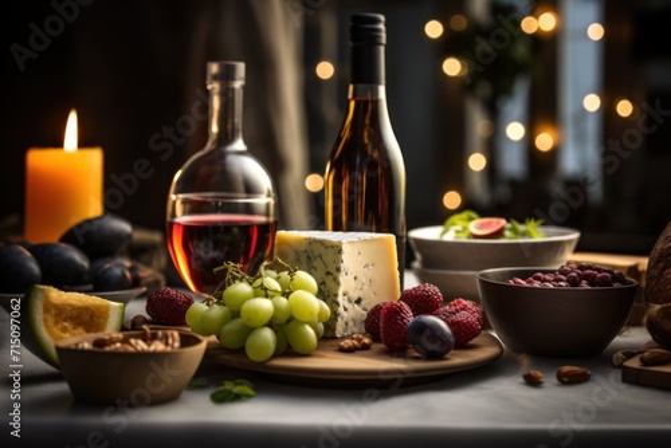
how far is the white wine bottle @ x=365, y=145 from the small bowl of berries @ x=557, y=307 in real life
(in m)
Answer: 0.28 meters
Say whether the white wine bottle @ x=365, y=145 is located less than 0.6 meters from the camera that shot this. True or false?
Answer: false
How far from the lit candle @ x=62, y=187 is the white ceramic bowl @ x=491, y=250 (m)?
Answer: 0.48 meters
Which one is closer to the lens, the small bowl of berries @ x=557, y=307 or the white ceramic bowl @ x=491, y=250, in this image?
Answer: the small bowl of berries
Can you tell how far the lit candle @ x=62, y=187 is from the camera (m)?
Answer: 1.57 meters
